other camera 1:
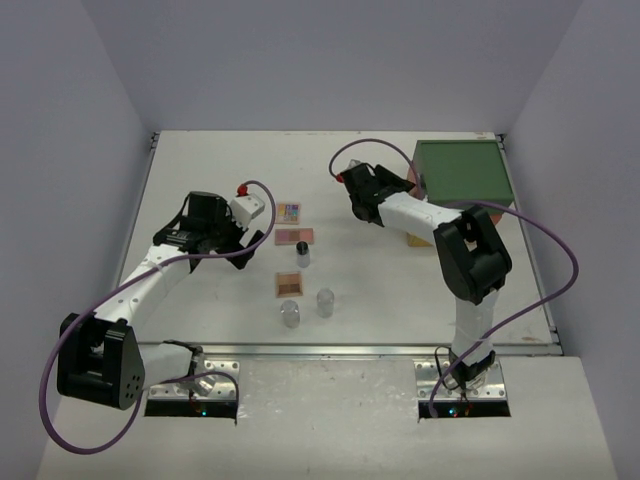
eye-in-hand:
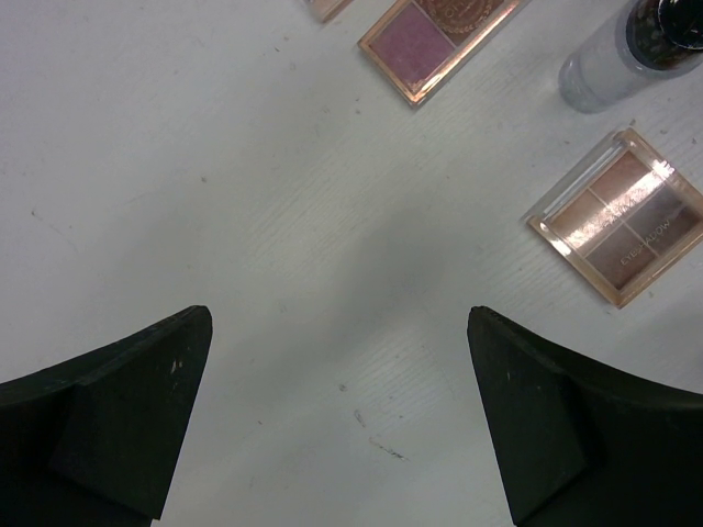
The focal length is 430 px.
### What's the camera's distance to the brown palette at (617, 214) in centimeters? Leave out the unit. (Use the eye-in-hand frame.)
22.2

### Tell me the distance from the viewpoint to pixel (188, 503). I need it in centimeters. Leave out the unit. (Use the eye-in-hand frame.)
29.8

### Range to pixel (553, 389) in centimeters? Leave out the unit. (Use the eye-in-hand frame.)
8.7

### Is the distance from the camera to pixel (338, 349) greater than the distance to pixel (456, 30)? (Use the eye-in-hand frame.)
Yes.

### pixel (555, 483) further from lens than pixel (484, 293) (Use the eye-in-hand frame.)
No.

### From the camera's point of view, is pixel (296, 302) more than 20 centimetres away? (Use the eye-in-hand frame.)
Yes.

